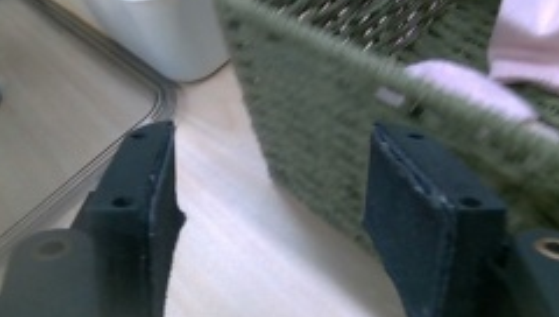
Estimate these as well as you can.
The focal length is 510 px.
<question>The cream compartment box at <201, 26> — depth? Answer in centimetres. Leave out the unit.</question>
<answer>29.8</answer>
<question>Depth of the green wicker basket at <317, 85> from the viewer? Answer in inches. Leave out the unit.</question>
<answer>6.7</answer>
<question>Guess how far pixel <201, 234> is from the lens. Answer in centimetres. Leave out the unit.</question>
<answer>26.1</answer>
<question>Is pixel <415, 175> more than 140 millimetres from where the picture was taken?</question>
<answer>No.</answer>
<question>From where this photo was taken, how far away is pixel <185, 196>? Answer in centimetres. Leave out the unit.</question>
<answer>27.7</answer>
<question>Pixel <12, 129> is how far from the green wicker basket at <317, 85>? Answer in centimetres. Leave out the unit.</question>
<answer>26.3</answer>
